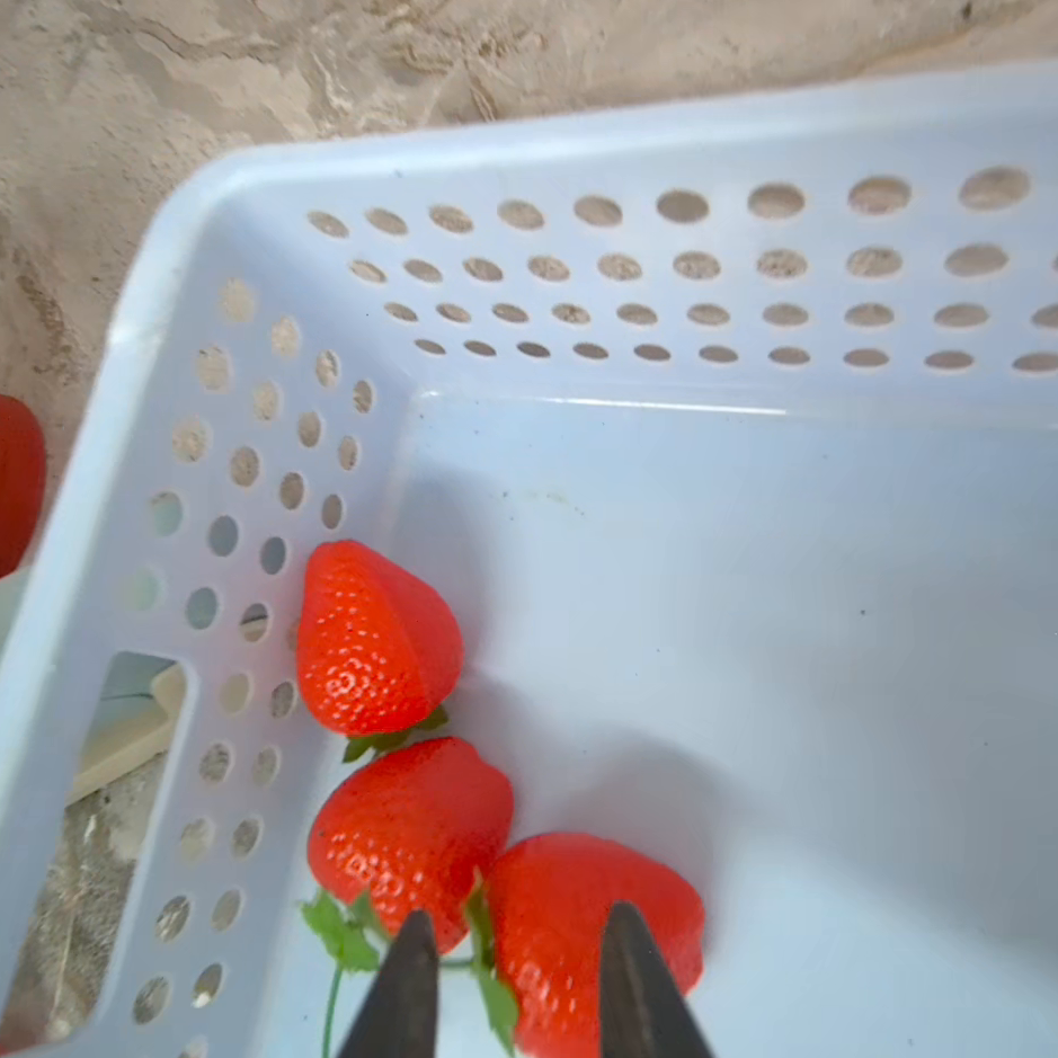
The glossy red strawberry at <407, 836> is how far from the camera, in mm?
about 148 mm

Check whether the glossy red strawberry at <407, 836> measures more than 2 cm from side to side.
yes

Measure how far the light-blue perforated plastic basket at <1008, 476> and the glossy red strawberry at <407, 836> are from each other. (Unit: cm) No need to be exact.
about 14 cm

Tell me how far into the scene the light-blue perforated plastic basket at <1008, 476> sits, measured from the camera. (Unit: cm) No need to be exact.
about 15 cm

